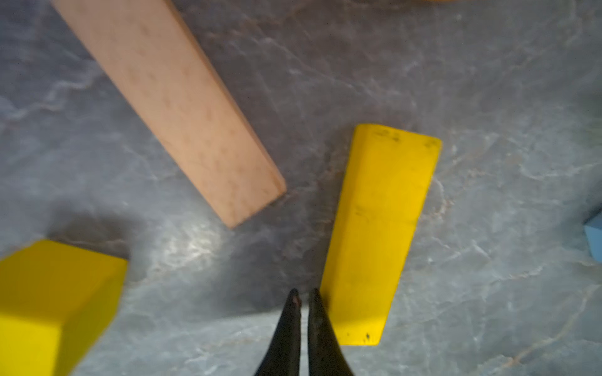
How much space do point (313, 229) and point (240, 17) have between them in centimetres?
8.0

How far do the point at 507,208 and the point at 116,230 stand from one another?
7.10 inches

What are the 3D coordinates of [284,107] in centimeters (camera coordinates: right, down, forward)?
(-0.7, -2.7, 8.1)

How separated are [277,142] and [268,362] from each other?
6.8 cm

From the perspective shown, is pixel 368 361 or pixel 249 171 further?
pixel 368 361

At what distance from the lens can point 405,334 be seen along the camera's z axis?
0.120m

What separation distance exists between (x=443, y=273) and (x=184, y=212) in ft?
0.429

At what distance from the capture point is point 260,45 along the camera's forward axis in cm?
7.5

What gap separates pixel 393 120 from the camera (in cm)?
8.8

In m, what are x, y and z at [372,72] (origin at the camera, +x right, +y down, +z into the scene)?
(0.027, -0.040, 0.083)

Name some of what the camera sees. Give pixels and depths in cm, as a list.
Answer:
- tan bar (169, 103): 6.3 cm
- long yellow bar (377, 234): 8.1 cm

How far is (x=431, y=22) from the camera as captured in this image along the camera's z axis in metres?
0.081

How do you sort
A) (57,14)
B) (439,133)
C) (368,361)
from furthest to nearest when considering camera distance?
(368,361) > (439,133) > (57,14)

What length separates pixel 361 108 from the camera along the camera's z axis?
3.36 inches

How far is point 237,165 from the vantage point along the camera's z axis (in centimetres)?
7.0

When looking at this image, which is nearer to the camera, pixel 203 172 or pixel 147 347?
pixel 203 172

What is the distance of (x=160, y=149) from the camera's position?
0.256 ft

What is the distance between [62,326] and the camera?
60 mm
